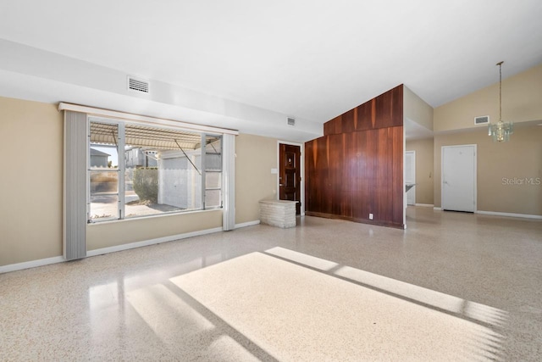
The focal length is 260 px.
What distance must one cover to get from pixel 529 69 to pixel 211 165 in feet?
27.1

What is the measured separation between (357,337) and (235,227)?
14.3 ft

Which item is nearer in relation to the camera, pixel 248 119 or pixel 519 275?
pixel 519 275

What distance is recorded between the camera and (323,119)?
277 inches

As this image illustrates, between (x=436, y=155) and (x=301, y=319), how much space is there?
9027 mm

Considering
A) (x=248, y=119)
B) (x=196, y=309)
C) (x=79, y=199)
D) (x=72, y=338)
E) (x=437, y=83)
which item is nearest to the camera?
(x=72, y=338)

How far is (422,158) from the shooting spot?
9.76m

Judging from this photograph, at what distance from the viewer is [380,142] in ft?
20.9

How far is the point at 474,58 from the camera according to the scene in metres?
5.31

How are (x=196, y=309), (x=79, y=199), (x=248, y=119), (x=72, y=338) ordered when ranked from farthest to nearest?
(x=248, y=119)
(x=79, y=199)
(x=196, y=309)
(x=72, y=338)

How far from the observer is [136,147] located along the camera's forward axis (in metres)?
4.73

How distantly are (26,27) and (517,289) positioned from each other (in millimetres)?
5866

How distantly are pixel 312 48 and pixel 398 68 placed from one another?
7.17ft

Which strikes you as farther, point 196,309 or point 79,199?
point 79,199

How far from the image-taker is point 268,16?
3.15 meters

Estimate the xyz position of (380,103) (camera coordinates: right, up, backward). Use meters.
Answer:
(2.66, 1.89, -6.26)

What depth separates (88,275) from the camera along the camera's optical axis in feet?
10.7

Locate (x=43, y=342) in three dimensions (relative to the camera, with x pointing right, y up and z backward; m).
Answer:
(-1.70, -1.21, -1.93)

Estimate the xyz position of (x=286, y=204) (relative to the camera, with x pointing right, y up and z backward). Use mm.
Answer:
(376, -570, -6203)

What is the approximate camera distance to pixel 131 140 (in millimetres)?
4637

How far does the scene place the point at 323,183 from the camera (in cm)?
757

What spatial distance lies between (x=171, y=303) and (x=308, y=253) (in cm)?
227
